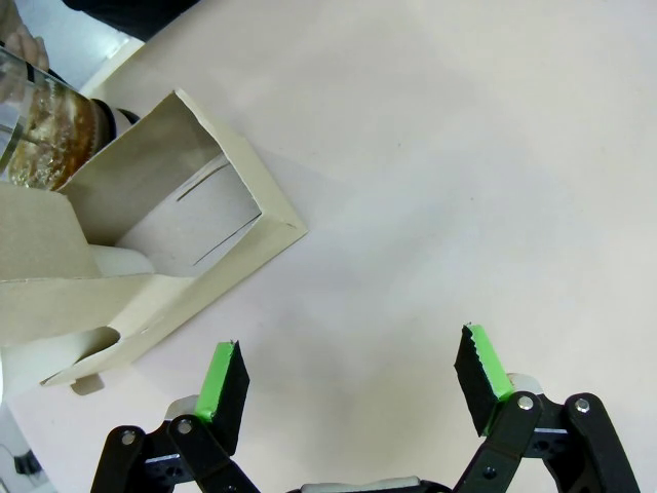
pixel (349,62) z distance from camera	24.4 cm
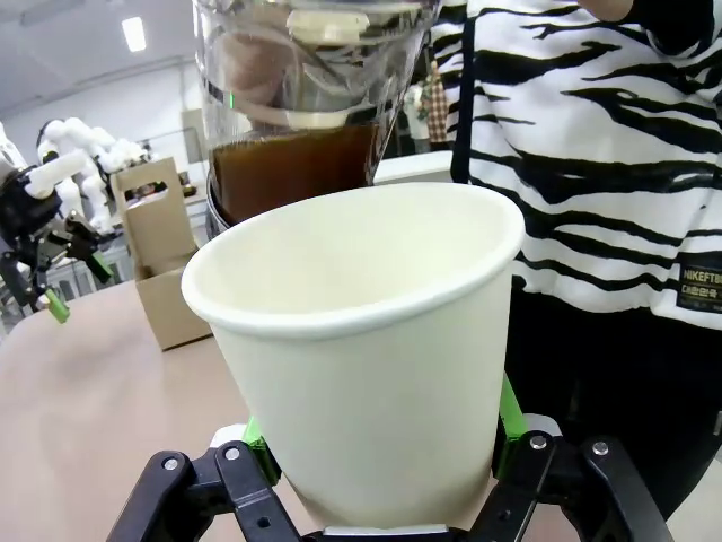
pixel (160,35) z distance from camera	382.7 cm
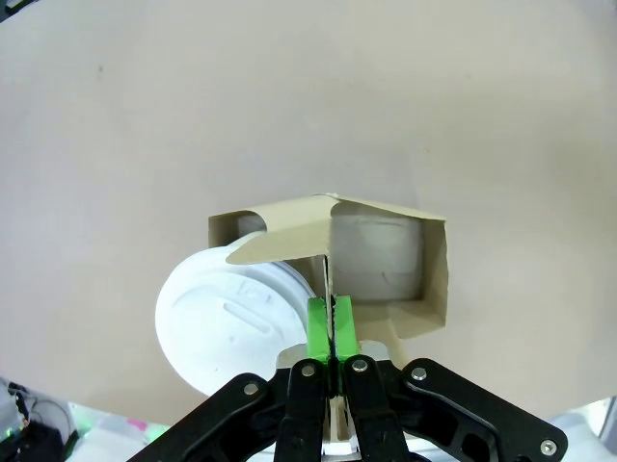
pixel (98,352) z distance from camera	35.8 cm
